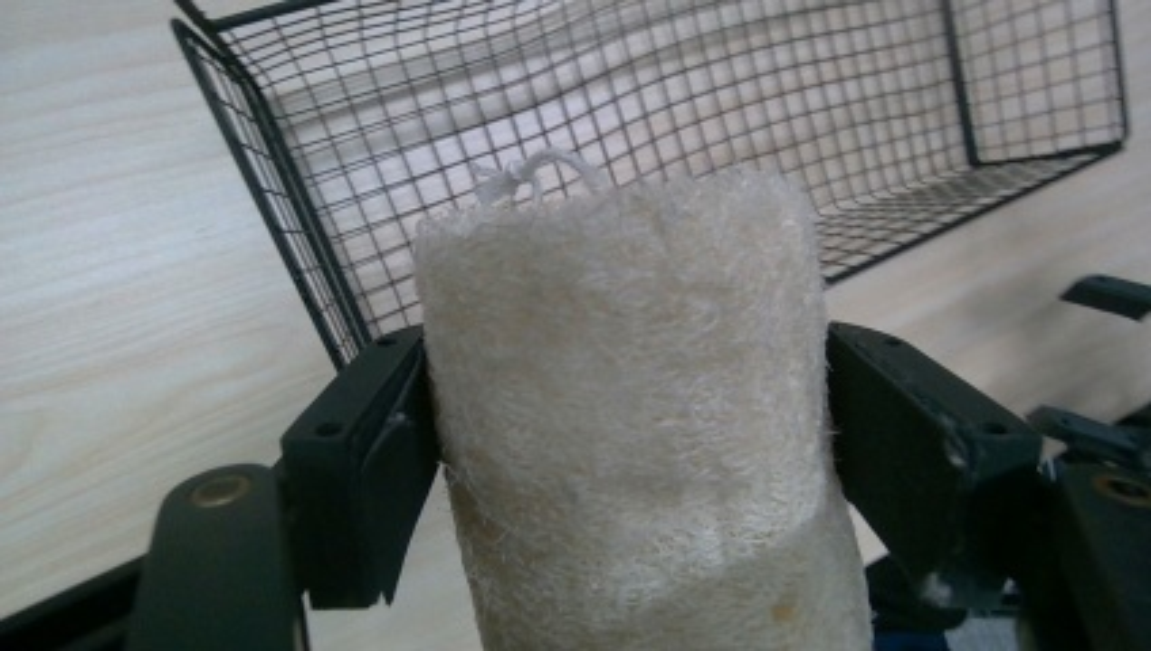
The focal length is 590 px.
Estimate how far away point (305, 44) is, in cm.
23.6
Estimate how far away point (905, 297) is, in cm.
35.1
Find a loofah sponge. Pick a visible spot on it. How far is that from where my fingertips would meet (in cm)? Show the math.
Where the fingertips would meet: pixel (626, 364), depth ≈ 11.4 cm
Loofah sponge: pixel (625, 321), depth ≈ 7.2 cm
Forward = object depth − fingertip depth = 7.2 − 11.4 = -4.2 cm
Right of the fingertips ≈ -0.4 cm
Down from the fingertips ≈ -0.8 cm
Distance = √(forward² + right² + down²) = √((-4.2)² + (-0.4)² + (-0.8)²) = 4.3 cm
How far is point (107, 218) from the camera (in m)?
0.224
